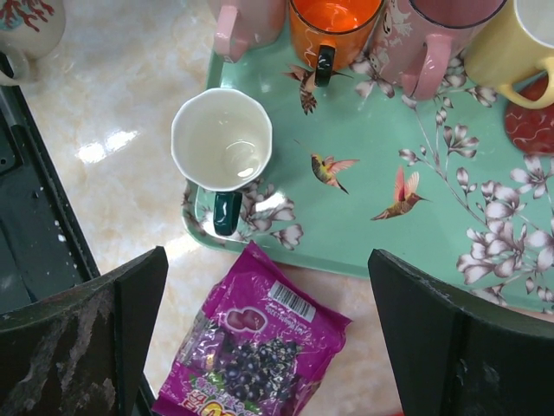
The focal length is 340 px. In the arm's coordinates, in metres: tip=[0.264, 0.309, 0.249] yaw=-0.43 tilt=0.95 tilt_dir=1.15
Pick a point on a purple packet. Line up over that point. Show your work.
Purple packet: at (258, 348)
Where the gripper would land: (273, 244)
Offset right in the picture ≈ -0.013 m
Offset up in the picture ≈ -0.095 m
Picture right, in the arm's axes = (cos(yaw), sin(yaw)) = (cos(-0.43), sin(-0.43)) = (0.909, -0.417)
Picture up, in the arm's axes = (-sin(yaw), cos(yaw)) = (0.417, 0.909)
Move = offset right × picture right + offset up × picture up = -0.013 × (0.909, -0.417) + (-0.095) × (0.417, 0.909) = (-0.051, -0.081) m
Goal = tip + move = (0.264, 0.309) + (-0.051, -0.081) = (0.213, 0.228) m
Distance to move = √((-0.051)² + (-0.081)²) = 0.096 m
Lined up already (within 0.02 m)? 0.096 ≥ 0.02, so no
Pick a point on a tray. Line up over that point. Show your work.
Tray: at (479, 231)
Where the gripper would land: (273, 244)
Offset right in the picture ≈ 0.228 m
Offset up in the picture ≈ 0.014 m
Picture right, in the arm's axes = (cos(yaw), sin(yaw)) = (cos(-0.43), sin(-0.43)) = (0.909, -0.417)
Picture up, in the arm's axes = (-sin(yaw), cos(yaw)) = (0.417, 0.909)
Move = offset right × picture right + offset up × picture up = 0.228 × (0.909, -0.417) + 0.014 × (0.417, 0.909) = (0.213, -0.082) m
Goal = tip + move = (0.264, 0.309) + (0.213, -0.082) = (0.477, 0.227) m
Distance to move = √(0.213² + (-0.082)²) = 0.228 m
Lined up already (within 0.02 m)? 0.228 ≥ 0.02, so no
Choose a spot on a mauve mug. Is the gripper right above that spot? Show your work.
Mauve mug: at (421, 32)
Where the gripper would land: (273, 244)
Offset right in the picture ≈ 0.123 m
Offset up in the picture ≈ 0.176 m
Picture right, in the arm's axes = (cos(yaw), sin(yaw)) = (cos(-0.43), sin(-0.43)) = (0.909, -0.417)
Picture up, in the arm's axes = (-sin(yaw), cos(yaw)) = (0.417, 0.909)
Move = offset right × picture right + offset up × picture up = 0.123 × (0.909, -0.417) + 0.176 × (0.417, 0.909) = (0.185, 0.109) m
Goal = tip + move = (0.264, 0.309) + (0.185, 0.109) = (0.449, 0.418) m
Distance to move = √(0.185² + 0.109²) = 0.215 m
Lined up (within 0.02 m)? 0.215 ≥ 0.02, so no
